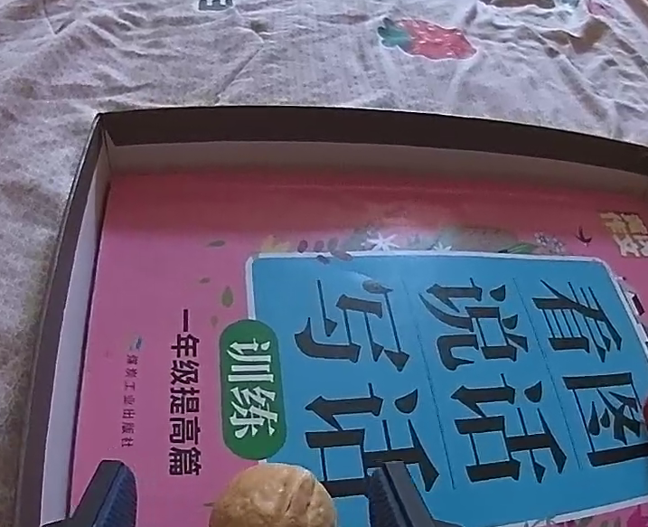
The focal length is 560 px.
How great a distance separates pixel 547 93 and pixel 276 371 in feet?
0.953

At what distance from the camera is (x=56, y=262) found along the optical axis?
161 millimetres

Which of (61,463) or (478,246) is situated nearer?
(61,463)

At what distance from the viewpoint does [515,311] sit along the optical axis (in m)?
0.213

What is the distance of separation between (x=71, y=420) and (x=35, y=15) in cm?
28.1

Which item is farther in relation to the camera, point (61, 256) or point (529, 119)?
point (529, 119)

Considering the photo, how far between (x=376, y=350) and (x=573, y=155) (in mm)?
162

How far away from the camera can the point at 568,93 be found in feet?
1.189

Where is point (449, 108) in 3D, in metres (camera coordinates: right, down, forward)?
(0.074, -0.090, 0.311)

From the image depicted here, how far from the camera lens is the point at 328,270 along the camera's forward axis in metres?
0.213

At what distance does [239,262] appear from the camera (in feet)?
0.686

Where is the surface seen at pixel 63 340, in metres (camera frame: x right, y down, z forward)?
(-0.080, 0.023, 0.158)

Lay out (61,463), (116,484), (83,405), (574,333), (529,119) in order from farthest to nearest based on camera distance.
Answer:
1. (529,119)
2. (574,333)
3. (83,405)
4. (61,463)
5. (116,484)

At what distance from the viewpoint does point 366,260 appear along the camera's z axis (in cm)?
21.8

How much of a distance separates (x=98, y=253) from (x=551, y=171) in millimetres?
219

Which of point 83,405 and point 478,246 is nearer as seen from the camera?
point 83,405

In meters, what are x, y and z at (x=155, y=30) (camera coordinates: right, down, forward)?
(-0.099, -0.147, 0.313)

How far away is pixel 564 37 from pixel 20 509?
0.490 m

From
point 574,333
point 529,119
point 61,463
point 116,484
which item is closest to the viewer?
point 116,484

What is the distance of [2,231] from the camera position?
0.649ft

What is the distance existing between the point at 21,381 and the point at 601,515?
200 mm

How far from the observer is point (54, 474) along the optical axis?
13.5 centimetres

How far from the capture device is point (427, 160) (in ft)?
0.838
